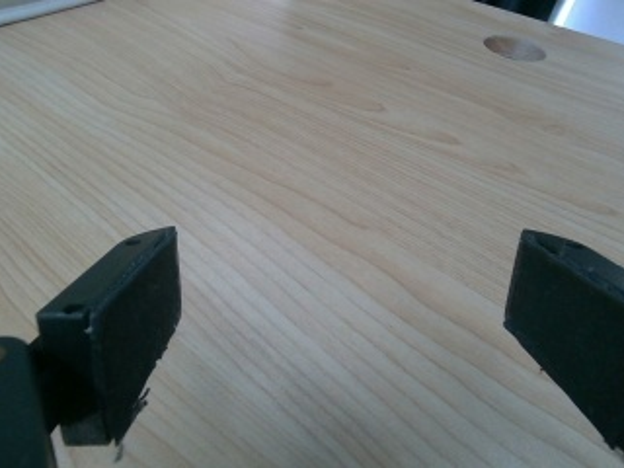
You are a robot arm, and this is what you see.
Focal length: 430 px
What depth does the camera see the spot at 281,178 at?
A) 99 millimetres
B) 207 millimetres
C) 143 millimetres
B)
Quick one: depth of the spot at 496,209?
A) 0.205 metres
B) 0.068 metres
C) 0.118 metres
A)
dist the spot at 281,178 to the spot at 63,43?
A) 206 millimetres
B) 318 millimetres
A)
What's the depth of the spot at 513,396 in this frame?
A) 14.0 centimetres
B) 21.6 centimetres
A)
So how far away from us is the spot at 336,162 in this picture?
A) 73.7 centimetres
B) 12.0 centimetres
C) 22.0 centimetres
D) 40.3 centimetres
C)
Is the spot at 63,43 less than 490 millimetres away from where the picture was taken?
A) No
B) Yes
B)
